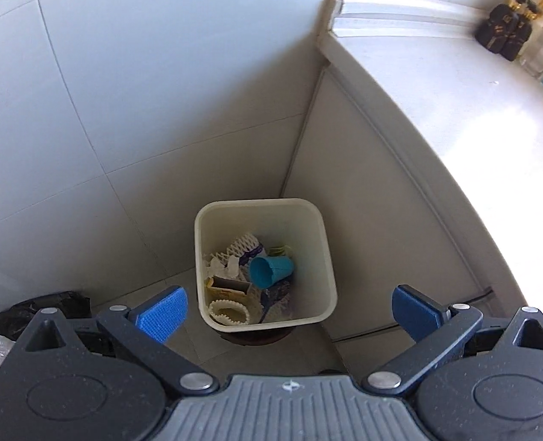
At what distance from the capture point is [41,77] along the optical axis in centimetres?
21.7

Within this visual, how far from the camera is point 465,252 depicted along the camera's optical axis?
0.281 metres

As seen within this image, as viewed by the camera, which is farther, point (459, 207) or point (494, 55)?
point (494, 55)

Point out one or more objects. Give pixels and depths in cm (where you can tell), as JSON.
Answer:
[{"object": "cream square trash bin", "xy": [318, 248], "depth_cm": 50.1}, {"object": "black plastic bag", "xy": [19, 317]}, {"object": "blue paper cup", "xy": [271, 270], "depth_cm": 57.4}]

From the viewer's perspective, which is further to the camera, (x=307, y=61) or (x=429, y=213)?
(x=307, y=61)

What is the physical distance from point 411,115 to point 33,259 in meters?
0.601

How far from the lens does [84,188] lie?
37.7cm

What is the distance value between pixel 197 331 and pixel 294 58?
670mm

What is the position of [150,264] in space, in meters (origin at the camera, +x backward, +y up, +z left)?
(-0.679, -0.102, 0.276)

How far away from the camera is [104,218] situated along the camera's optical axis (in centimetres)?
45.5

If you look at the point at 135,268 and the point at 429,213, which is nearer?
the point at 429,213

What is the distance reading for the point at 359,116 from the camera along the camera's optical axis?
0.368m

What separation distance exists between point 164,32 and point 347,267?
1.445 feet

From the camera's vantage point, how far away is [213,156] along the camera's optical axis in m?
0.472

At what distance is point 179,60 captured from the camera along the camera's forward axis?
29.3 centimetres

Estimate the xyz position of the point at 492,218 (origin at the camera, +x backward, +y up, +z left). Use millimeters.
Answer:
(-259, 0, -218)

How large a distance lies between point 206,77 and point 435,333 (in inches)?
13.60

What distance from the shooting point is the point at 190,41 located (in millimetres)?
279
